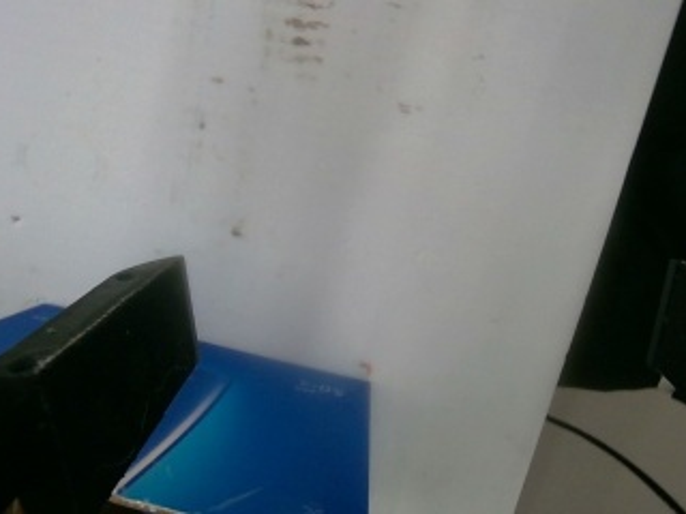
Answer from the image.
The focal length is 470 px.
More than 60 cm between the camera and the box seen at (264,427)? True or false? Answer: false
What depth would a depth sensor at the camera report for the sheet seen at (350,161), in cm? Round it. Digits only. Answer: 32
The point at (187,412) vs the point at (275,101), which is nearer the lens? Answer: point at (187,412)
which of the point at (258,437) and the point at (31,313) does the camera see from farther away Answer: point at (31,313)
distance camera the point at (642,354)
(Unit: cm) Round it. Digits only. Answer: 42
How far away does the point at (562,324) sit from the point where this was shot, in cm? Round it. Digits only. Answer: 33
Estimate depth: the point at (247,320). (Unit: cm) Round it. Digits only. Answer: 34
